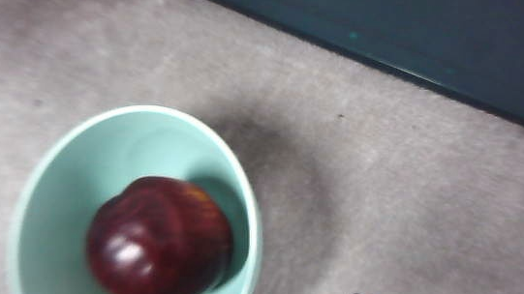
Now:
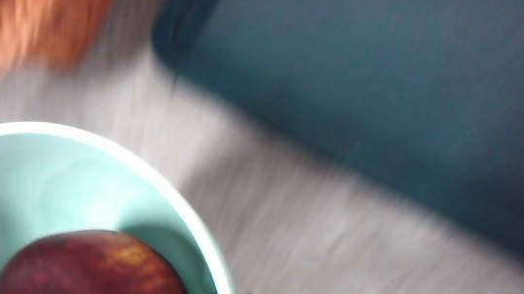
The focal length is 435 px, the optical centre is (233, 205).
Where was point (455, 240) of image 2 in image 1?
[457, 107]
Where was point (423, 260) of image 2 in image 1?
[427, 127]
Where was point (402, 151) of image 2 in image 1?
[410, 28]
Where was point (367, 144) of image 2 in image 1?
[378, 25]
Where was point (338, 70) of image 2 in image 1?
out of view
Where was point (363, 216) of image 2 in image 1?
[373, 92]
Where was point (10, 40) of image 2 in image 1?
out of view
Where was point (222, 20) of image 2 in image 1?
out of view
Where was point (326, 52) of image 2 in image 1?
out of view
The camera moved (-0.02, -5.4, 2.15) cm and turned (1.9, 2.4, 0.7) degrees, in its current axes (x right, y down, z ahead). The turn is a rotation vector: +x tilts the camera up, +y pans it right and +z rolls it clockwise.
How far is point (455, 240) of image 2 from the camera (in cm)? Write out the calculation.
In image 1: (457, 107)
Lens distortion: small
Corrected for the turn = (457, 107) rotated by (-1.9, -2.4, -0.7) degrees = (432, 121)
Disparity in y = 121 - 240 = -119 px
Pixels from centre = 121 - 205 = -84 px
Depth = (focal length * move down - pixels from centre * move ahead) / disparity = (435 * (-5.4) - (-84) * 2.15) / (-119) = (-2349 - (-180.6)) / (-119) = -2168.4 / (-119) = 18.2 cm
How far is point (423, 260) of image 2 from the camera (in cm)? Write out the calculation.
In image 1: (427, 127)
Lens distortion: small
Corrected for the turn = (427, 127) rotated by (-1.9, -2.4, -0.7) degrees = (404, 141)
Disparity in y = 141 - 260 = -119 px
Pixels from centre = 141 - 205 = -64 px
Depth = (focal length * move down - pixels from centre * move ahead) / disparity = (435 * (-5.4) - (-64) * 2.15) / (-119) = (-2349 - (-137.6)) / (-119) = -2211.4 / (-119) = 18.6 cm
